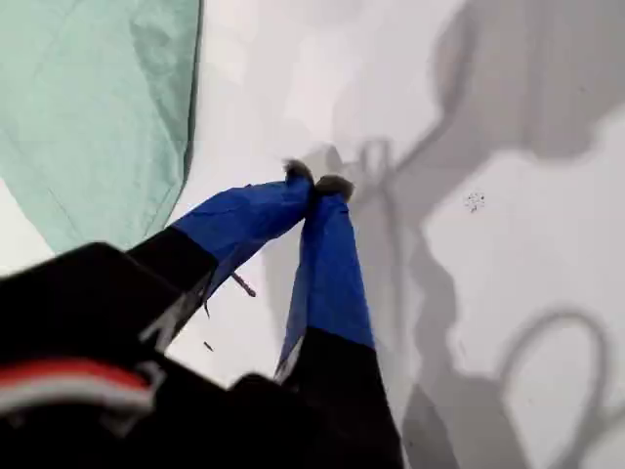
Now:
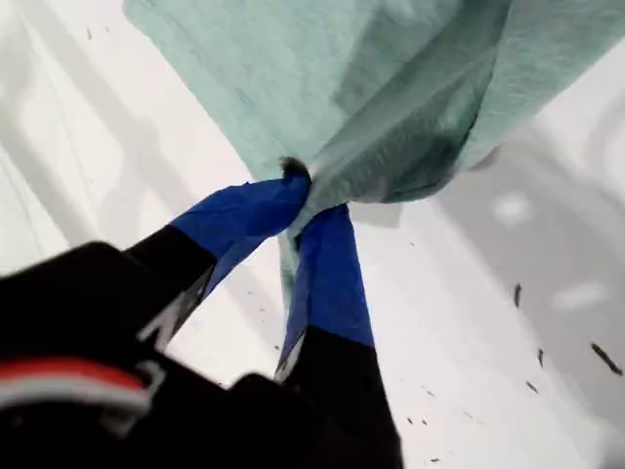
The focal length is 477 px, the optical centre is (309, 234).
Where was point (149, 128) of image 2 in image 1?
out of view
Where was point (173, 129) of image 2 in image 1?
out of view
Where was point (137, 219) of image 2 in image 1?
out of view
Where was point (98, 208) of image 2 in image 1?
out of view
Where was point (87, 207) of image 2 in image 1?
out of view
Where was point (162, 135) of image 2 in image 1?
out of view
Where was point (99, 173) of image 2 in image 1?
out of view
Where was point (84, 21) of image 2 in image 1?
out of view
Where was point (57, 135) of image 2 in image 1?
out of view
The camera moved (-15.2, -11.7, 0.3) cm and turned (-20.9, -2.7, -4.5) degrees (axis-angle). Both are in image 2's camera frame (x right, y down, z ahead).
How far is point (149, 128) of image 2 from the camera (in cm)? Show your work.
Match in image 1: out of view, so can't triangulate
Estimated depth ≈ 33.7 cm
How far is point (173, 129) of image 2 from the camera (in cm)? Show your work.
Match in image 1: out of view, so can't triangulate
Estimated depth ≈ 32.4 cm
